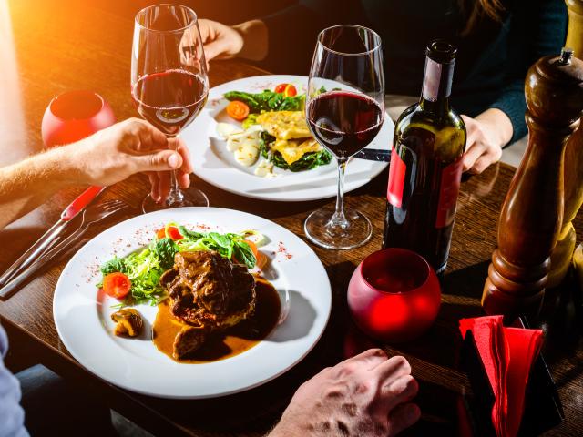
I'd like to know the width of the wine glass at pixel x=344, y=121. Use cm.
8.1 cm
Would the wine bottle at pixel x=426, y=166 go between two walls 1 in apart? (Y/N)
N
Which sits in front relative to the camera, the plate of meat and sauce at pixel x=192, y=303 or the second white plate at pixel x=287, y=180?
the plate of meat and sauce
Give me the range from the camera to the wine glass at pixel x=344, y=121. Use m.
1.052 m
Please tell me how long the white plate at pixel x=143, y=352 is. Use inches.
10.9 in
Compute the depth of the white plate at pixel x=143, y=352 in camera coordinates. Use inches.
38.0 in
